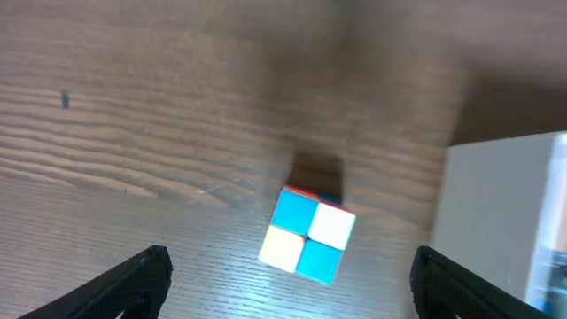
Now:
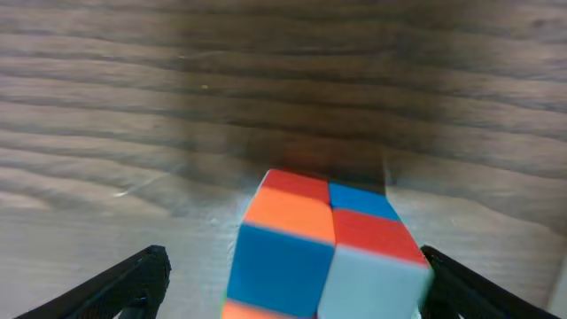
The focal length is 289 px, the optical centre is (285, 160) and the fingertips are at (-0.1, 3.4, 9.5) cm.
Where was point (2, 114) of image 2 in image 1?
[147, 143]
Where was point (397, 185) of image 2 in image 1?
[347, 200]
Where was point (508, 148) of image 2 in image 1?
[401, 185]
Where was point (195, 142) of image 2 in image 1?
[248, 168]
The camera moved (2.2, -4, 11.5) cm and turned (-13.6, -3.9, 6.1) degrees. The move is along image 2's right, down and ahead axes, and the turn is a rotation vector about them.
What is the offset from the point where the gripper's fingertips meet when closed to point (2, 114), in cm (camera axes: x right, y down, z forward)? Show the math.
In image 1: (147, 143)
Lens distortion: small
With the camera's turn undone = (147, 143) rotated by (13.6, 3.9, -6.1) degrees = (161, 88)
Disparity in x = 161 - 2 = 159 px
Pixels from centre = 161 - 285 = -124 px
Depth = (focal length · move right - pixels from centre · move ahead) / disparity = (289 · 2.2 - (-124) · 11.5) / 159 = (635.8 - (-1426)) / 159 = 2061.8 / 159 = 13.0 cm
Right of the camera ≈ -12.9 cm
Down from the camera ≈ -2.1 cm
From the fingertips = (right, down, depth) - fingertips = (-12.9, -2.1, 13.0) - (-0.1, 3.4, 9.5) = (-12.8, -5.5, 3.5) cm
If I closed now, would that point be between the fingertips? no
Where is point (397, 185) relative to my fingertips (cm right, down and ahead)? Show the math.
In image 1: (347, 200)
Lens distortion: small
With the camera's turn undone = (347, 200) rotated by (13.6, 3.9, -6.1) degrees = (368, 123)
Disparity in y = 123 - 185 = -62 px
Pixels from centre = 123 - 160 = -37 px
Depth = (focal length · move down - pixels from centre · move ahead) / disparity = (289 · (-4) - (-37) · 11.5) / (-62) = (-1156 - (-425.5)) / (-62) = -730.5 / (-62) = 11.8 cm
Right of the camera = (x - centre x) · depth / focal length = (397 - 285) · 11.8 / 289 = 4.6 cm
Down from the camera = (y - centre y) · depth / focal length = (185 - 160) · 11.8 / 289 = 1.0 cm
From the fingertips = (right, down, depth) - fingertips = (4.6, 1.0, 11.8) - (-0.1, 3.4, 9.5) = (4.7, -2.4, 2.3) cm
If I closed now, would that point be between the fingertips? no
